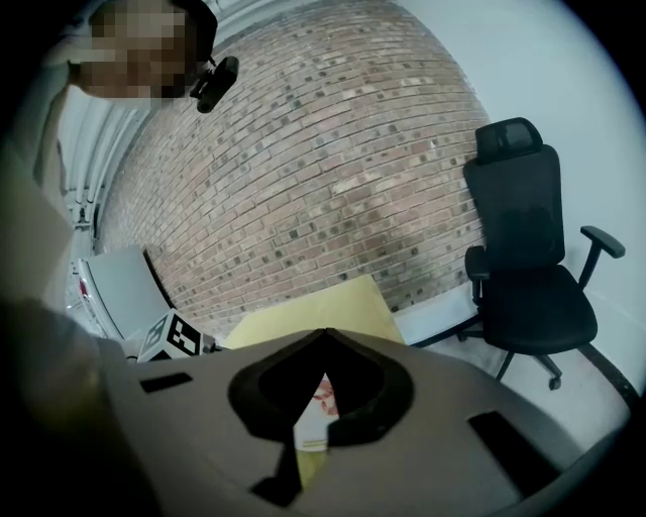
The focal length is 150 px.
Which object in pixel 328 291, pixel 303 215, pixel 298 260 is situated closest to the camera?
pixel 328 291

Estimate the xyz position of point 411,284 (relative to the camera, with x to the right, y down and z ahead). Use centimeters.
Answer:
(46.3, 17.3, 76.1)

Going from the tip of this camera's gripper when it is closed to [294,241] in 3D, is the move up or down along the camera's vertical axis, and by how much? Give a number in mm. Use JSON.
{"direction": "up", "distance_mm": 108}

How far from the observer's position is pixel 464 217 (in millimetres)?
633

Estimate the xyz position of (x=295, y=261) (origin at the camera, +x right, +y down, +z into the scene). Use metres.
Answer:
(-0.164, 0.043, 0.777)

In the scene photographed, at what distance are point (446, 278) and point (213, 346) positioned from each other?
1.02m

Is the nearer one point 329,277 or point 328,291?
point 328,291

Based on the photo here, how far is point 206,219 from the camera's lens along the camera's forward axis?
746mm

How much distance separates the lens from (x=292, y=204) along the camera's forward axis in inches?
27.44

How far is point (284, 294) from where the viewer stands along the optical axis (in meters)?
0.84

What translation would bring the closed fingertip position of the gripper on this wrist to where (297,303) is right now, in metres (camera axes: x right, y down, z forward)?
(-0.111, 0.149, 0.475)

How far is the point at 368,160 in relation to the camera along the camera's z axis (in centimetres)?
61.4

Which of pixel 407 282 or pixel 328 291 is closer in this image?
pixel 328 291

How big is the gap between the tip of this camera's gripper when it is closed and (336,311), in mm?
346

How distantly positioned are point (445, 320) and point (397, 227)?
0.69 meters

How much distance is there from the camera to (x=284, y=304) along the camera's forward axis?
61.8 centimetres

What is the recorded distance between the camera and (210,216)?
74.0cm

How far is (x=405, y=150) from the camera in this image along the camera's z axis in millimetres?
583

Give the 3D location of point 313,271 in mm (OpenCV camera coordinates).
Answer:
(-70, 96, 785)

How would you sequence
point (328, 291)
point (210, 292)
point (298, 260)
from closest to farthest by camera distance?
point (328, 291), point (298, 260), point (210, 292)

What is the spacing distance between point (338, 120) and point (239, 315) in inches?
50.50

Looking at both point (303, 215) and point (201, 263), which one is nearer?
point (303, 215)

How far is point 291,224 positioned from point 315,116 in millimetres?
537

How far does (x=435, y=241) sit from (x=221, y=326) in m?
1.55

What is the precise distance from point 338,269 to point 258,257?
0.44 m

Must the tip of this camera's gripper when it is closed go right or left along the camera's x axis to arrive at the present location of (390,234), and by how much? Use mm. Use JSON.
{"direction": "right", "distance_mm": 314}

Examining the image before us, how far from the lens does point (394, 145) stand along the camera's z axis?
1.911ft
